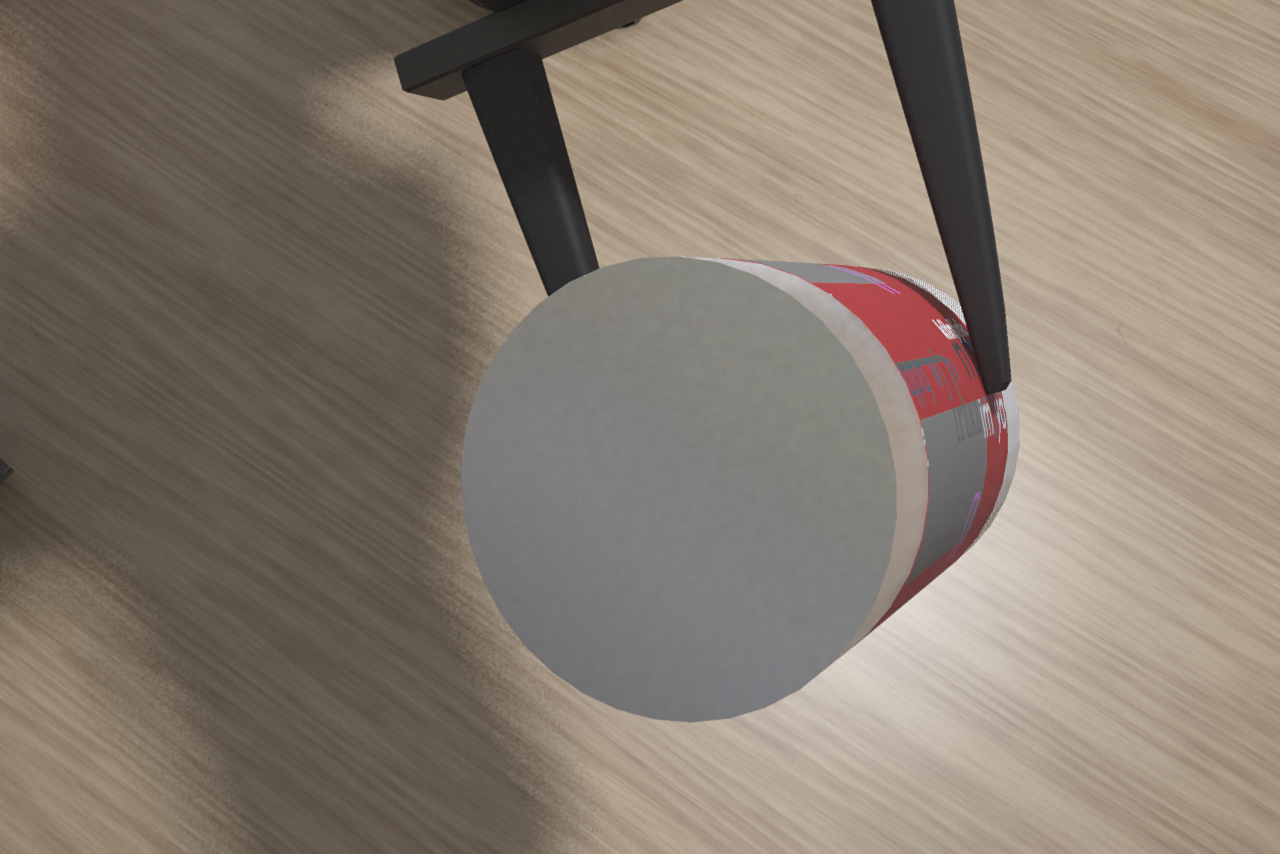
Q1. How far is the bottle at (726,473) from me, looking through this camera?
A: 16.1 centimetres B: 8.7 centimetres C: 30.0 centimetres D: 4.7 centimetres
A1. A

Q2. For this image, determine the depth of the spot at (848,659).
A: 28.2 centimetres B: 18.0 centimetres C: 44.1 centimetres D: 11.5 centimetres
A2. C

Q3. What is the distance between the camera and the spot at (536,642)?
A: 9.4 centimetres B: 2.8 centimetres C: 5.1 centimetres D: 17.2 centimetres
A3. D

